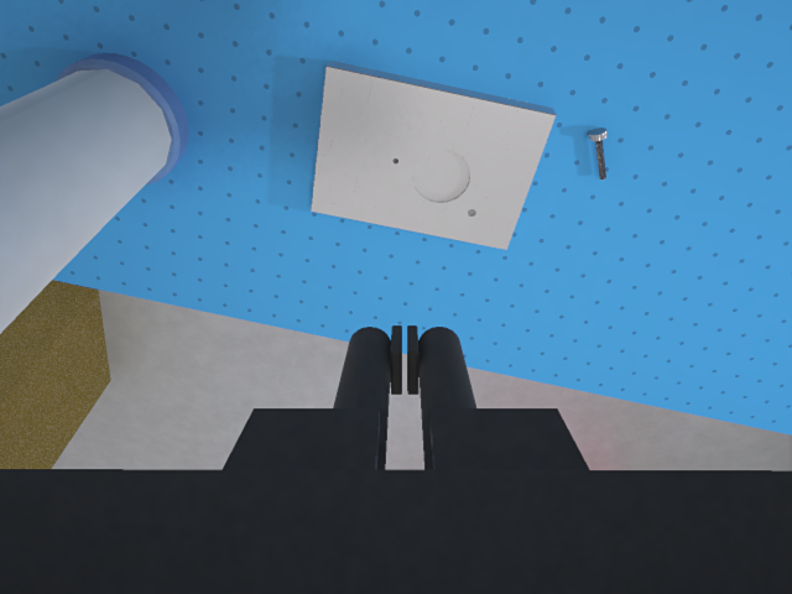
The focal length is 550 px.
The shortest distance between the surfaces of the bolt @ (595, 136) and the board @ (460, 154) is 2.8 centimeters.
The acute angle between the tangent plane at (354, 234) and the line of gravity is 90°.
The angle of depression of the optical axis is 53°.
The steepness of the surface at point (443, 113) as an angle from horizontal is 0°.
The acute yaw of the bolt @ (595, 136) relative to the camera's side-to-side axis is 72°.
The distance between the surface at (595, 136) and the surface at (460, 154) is 9.2 centimeters.
